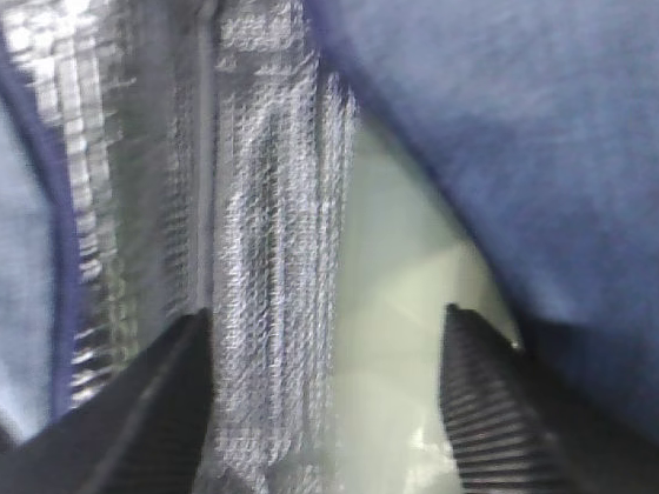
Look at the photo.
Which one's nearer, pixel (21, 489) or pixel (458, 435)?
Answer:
pixel (21, 489)
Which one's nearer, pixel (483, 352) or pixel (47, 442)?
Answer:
pixel (47, 442)
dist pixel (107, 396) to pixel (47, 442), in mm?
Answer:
about 12 millimetres
